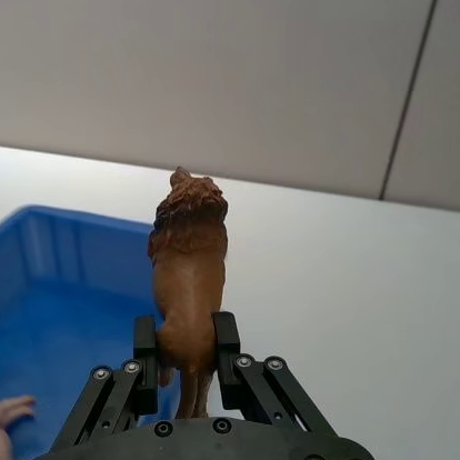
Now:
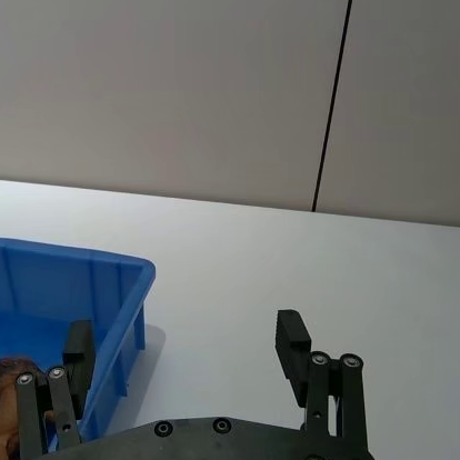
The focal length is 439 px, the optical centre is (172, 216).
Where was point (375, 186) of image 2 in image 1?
[451, 176]
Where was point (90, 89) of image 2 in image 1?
[156, 67]
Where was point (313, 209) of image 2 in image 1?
[381, 197]
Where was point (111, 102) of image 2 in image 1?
[177, 81]
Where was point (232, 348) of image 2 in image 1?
[295, 334]
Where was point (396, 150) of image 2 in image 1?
out of view
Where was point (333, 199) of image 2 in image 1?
[404, 187]
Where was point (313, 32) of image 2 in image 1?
[397, 10]
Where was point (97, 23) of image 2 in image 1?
[167, 0]
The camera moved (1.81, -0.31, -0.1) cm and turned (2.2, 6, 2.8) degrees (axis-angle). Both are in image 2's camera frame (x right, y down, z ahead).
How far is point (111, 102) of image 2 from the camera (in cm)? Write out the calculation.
In image 1: (177, 81)
Lens distortion: small
Without the rotation = (177, 81) rotated by (-2.2, -6, -2.8) degrees = (125, 100)
Parallax in x = 125 − 111 = 14 px
Pixels from centre = 125 − 172 = -47 px
Depth = (focal length × move right − pixels from centre × move ahead) ÷ parallax = (439 × 1.81 − (-47) × (-0.1)) ÷ 14 = (794.59 − 4.7) ÷ 14 = 789.89 ÷ 14 = 56.4 cm
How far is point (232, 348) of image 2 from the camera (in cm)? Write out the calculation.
In image 1: (295, 334)
Lens distortion: small
Without the rotation = (295, 334) rotated by (-2.2, -6, -2.8) degrees = (254, 344)
Parallax in x = 254 − 232 = 22 px
Pixels from centre = 254 − 172 = 82 px
Depth = (focal length × move right − pixels from centre × move ahead) ÷ parallax = (439 × 1.81 − 82 × (-0.1)) ÷ 22 = (794.59 − (-8.2)) ÷ 22 = 802.79 ÷ 22 = 36.5 cm
